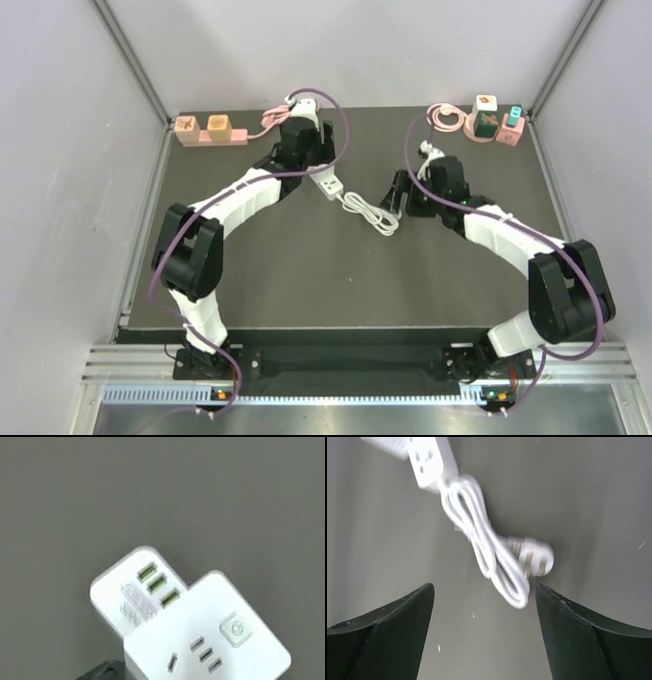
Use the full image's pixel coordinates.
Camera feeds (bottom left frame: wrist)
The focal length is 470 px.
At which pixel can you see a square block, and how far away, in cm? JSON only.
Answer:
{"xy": [206, 658], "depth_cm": 26.8}

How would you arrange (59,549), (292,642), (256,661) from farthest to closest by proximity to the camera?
1. (59,549)
2. (292,642)
3. (256,661)

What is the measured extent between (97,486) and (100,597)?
95 millimetres

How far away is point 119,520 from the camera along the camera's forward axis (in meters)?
0.332

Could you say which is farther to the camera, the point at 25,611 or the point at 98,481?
the point at 98,481

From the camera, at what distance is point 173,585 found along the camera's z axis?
0.287m

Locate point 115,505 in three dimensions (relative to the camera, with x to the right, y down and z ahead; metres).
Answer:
(-0.032, -0.036, 0.336)

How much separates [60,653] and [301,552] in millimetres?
177

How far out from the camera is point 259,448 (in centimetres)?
35.2

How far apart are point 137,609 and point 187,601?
1.18 inches

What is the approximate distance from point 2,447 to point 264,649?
0.229 meters

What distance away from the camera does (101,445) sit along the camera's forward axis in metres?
0.352

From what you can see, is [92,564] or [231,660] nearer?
[231,660]

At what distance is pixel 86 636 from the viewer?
305mm

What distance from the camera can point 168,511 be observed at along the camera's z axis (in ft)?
1.098

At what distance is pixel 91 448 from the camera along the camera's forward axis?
1.152 ft

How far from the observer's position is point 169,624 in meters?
0.275

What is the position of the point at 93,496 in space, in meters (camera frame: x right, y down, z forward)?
(-0.047, -0.042, 0.339)
